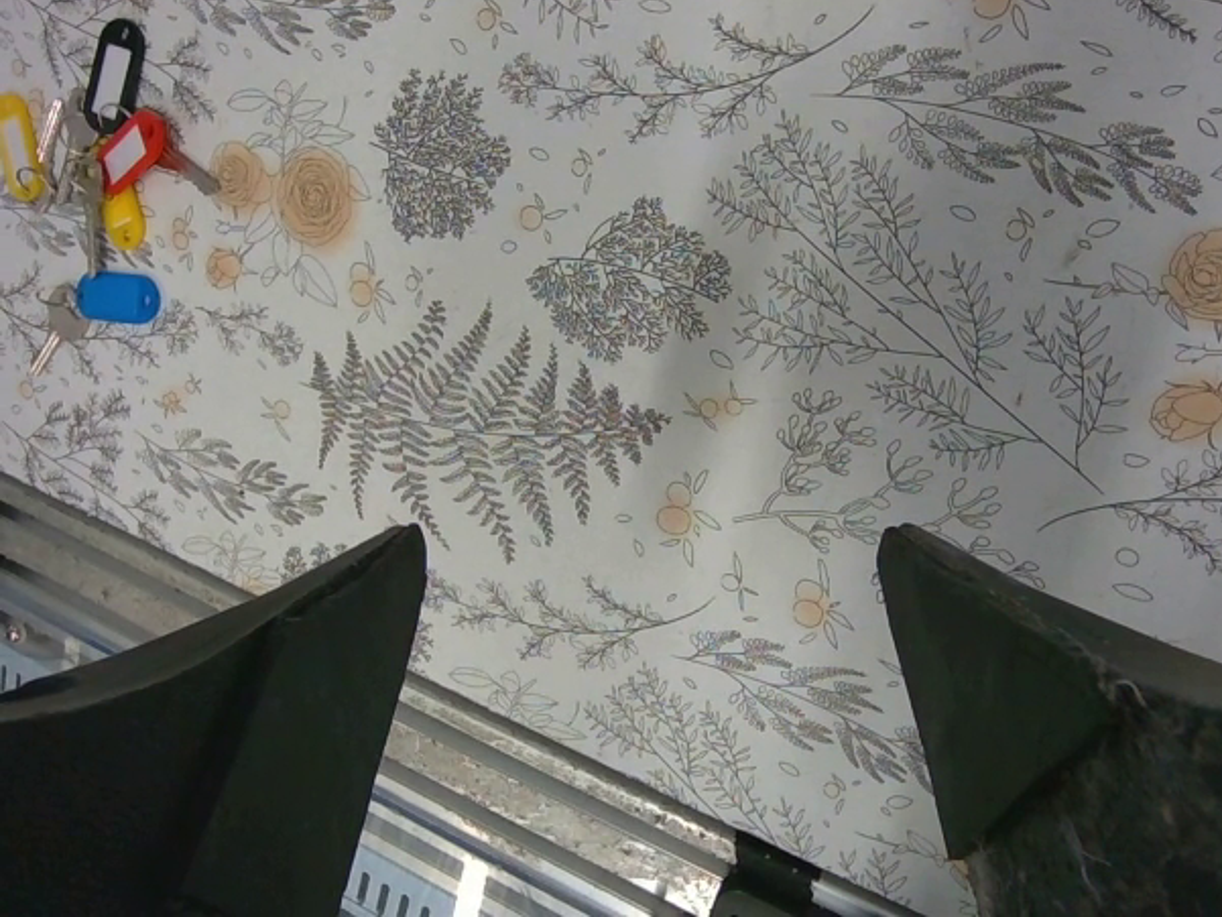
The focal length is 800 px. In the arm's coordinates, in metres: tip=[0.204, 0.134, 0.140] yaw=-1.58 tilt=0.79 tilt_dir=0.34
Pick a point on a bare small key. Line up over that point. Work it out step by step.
Bare small key: pixel (66, 326)
Where the gripper would land: (787, 439)
Gap right in the picture ≈ -0.342 m
Gap up in the picture ≈ 0.042 m
Picture right, in the arm's axes = (cos(yaw), sin(yaw)) = (cos(-1.58), sin(-1.58)) = (-0.009, -1.000)
Picture up, in the arm's axes = (-sin(yaw), cos(yaw)) = (1.000, -0.009)
Move = gap right × picture right + gap up × picture up = -0.342 × (-0.009, -1.000) + 0.042 × (1.000, -0.009) = (0.045, 0.342) m
Goal = tip + move = (0.204, 0.134) + (0.045, 0.342) = (0.249, 0.476) m
Length of the move = √(0.045² + 0.342²) = 0.345 m
Lined up before moving (within 0.02 m)? 0.345 ≥ 0.02, so no
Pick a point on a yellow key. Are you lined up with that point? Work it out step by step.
Yellow key: pixel (125, 216)
Where the gripper would land: (787, 439)
Gap right in the picture ≈ -0.294 m
Gap up in the picture ≈ 0.089 m
Picture right, in the arm's axes = (cos(yaw), sin(yaw)) = (cos(-1.58), sin(-1.58)) = (-0.009, -1.000)
Picture up, in the arm's axes = (-sin(yaw), cos(yaw)) = (1.000, -0.009)
Move = gap right × picture right + gap up × picture up = -0.294 × (-0.009, -1.000) + 0.089 × (1.000, -0.009) = (0.092, 0.293) m
Goal = tip + move = (0.204, 0.134) + (0.092, 0.293) = (0.296, 0.427) m
Length of the move = √(0.092² + 0.293²) = 0.307 m
Lined up (within 0.02 m)? 0.307 ≥ 0.02, so no
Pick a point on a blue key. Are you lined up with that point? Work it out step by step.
Blue key: pixel (118, 297)
Where the gripper would land: (787, 439)
Gap right in the picture ≈ -0.303 m
Gap up in the picture ≈ 0.054 m
Picture right, in the arm's axes = (cos(yaw), sin(yaw)) = (cos(-1.58), sin(-1.58)) = (-0.009, -1.000)
Picture up, in the arm's axes = (-sin(yaw), cos(yaw)) = (1.000, -0.009)
Move = gap right × picture right + gap up × picture up = -0.303 × (-0.009, -1.000) + 0.054 × (1.000, -0.009) = (0.057, 0.303) m
Goal = tip + move = (0.204, 0.134) + (0.057, 0.303) = (0.261, 0.437) m
Length of the move = √(0.057² + 0.303²) = 0.308 m
Lined up (within 0.02 m)? 0.308 ≥ 0.02, so no
